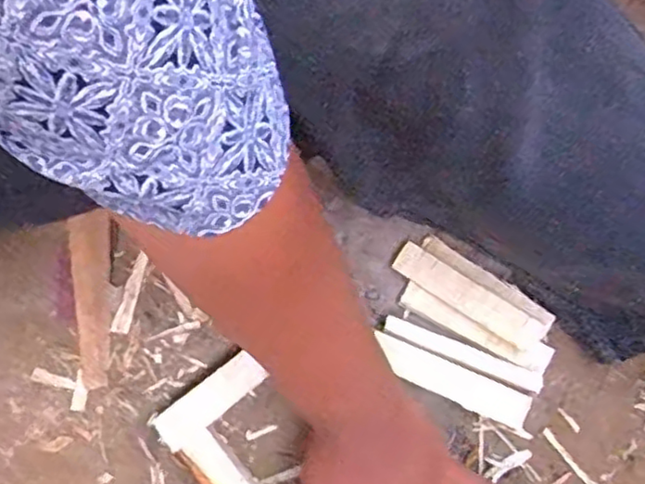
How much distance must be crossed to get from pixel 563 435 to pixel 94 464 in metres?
0.363

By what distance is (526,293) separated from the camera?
0.527 meters

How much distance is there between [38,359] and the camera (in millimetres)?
523

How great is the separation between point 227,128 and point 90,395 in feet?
1.194

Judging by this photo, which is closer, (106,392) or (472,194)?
(472,194)

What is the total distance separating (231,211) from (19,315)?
363mm

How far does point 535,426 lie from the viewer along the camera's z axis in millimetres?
513

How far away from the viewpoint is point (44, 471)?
0.503 metres

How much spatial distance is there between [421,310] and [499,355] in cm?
6.9

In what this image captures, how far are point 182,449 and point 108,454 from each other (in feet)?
0.251

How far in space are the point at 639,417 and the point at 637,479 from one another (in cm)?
4.7

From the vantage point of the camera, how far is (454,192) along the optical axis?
1.306 ft

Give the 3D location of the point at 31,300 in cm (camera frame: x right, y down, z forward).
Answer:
(-23.5, 4.7, 53.2)

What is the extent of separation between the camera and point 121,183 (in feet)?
0.739

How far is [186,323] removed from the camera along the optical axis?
20.88 inches

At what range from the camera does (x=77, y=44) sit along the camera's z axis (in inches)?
7.14

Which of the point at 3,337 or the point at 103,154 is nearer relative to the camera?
the point at 103,154

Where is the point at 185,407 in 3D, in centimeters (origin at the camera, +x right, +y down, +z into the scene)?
(-9.7, 11.8, 47.0)

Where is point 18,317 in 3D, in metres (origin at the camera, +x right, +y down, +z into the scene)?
(-0.245, 0.061, 0.531)

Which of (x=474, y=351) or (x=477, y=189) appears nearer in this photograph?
(x=477, y=189)

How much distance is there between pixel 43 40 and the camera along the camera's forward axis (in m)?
0.177

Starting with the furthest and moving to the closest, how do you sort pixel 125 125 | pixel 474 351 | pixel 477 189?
pixel 474 351 → pixel 477 189 → pixel 125 125

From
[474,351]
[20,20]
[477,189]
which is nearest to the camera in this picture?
[20,20]
